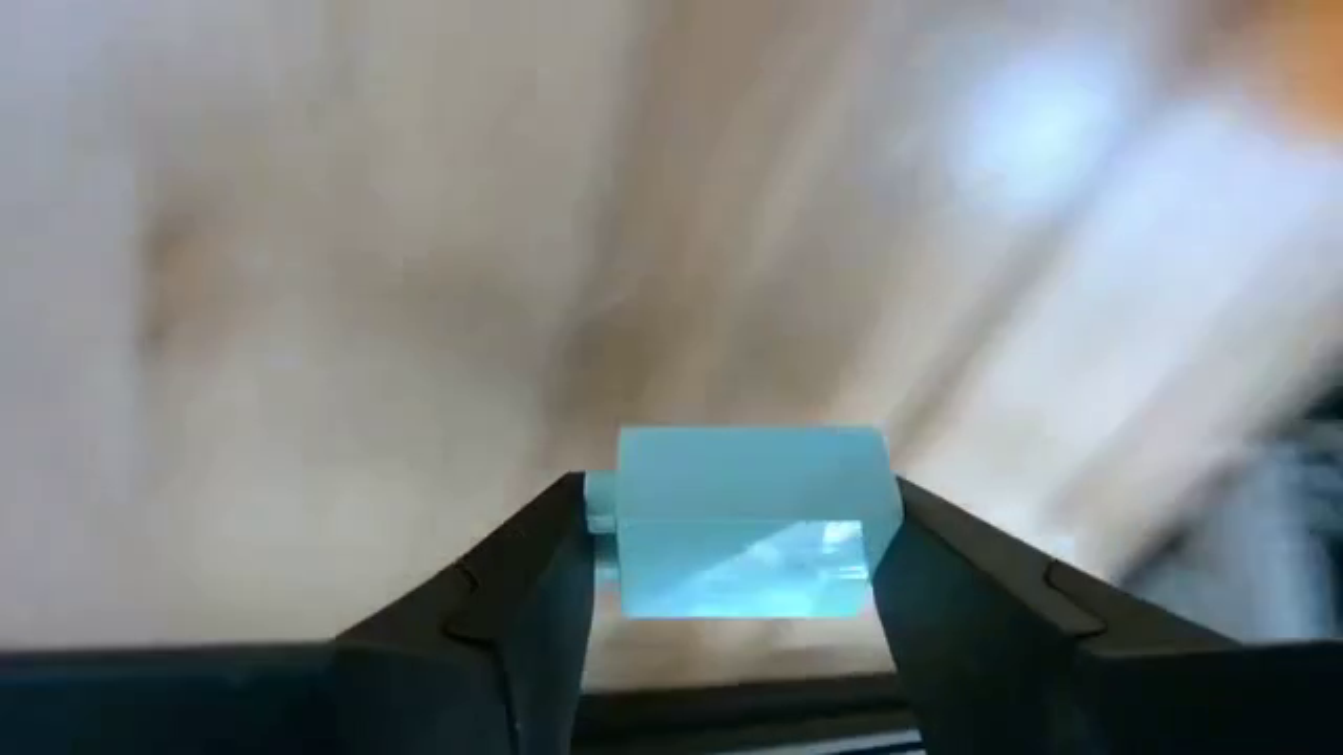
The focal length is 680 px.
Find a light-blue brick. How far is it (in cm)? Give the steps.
Position in the image: (739, 521)
Endpoints: (617, 524), (899, 524)
Span in pixels = 899 - 617 = 282 px
Real span ≈ 3.6 cm
Depth = focal length * real span / span in pixels = 680 * 3.6 / 282 = 8.7 cm
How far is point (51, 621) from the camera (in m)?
0.108
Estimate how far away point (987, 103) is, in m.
0.106
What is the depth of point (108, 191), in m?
0.076
